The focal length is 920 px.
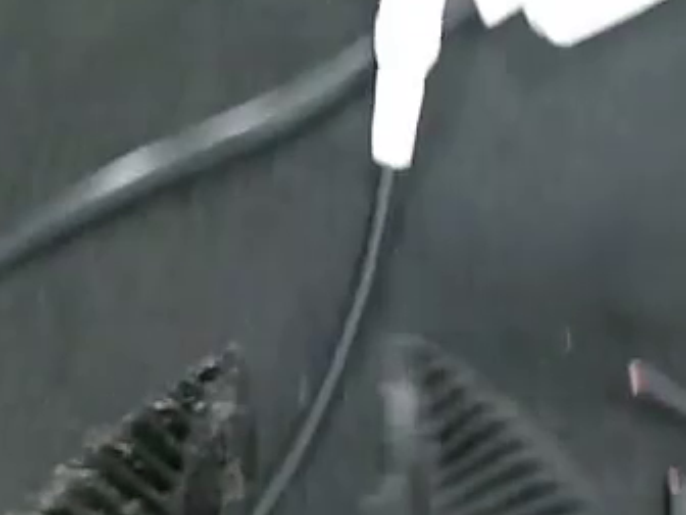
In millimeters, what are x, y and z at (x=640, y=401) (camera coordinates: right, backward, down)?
(63, -197, 30)

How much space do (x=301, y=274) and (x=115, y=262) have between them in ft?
0.117

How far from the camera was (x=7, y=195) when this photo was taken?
0.171m

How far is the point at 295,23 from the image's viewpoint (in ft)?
0.539

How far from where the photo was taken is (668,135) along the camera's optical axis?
0.580 ft

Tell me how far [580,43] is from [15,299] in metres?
0.117

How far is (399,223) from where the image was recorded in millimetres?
179

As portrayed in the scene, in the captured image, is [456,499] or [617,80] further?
[617,80]

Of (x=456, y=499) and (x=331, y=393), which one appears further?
(x=331, y=393)

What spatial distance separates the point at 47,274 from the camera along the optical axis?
177 mm

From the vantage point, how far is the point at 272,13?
163 millimetres

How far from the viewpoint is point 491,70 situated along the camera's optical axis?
0.170 meters

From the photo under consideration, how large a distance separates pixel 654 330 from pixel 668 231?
0.021 metres

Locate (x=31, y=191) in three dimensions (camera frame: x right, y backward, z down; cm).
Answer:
(-5.8, -17.1, -1.2)

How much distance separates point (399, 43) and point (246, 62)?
1.08 inches

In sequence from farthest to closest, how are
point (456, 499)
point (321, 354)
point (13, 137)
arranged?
point (321, 354), point (13, 137), point (456, 499)

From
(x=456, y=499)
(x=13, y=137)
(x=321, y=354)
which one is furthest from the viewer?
(x=321, y=354)

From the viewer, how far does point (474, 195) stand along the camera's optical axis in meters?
0.178

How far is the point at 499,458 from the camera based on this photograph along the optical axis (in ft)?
0.340

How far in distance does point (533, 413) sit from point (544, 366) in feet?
0.037

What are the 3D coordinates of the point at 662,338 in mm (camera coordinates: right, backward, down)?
(66, -192, 17)

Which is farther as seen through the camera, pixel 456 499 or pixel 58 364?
pixel 58 364
